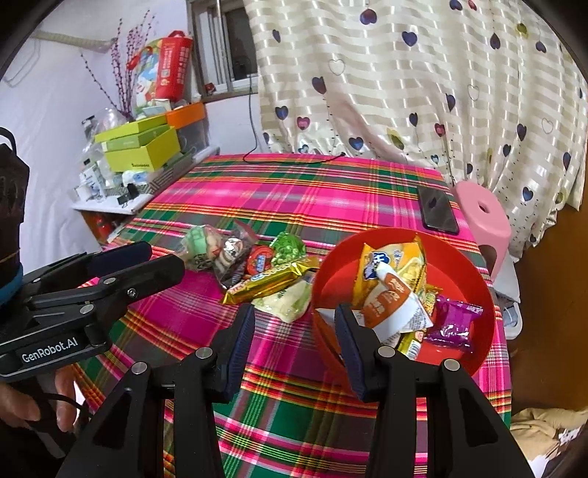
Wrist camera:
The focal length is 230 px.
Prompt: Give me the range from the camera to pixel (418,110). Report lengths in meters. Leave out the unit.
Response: 0.515

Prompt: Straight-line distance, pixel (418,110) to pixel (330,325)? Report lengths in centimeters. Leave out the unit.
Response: 68.2

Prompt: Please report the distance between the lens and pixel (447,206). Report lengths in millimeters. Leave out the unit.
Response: 390

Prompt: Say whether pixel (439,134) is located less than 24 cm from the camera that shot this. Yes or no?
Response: no

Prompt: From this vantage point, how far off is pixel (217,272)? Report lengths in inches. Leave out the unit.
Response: 11.5

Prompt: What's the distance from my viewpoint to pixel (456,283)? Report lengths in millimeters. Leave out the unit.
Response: 251

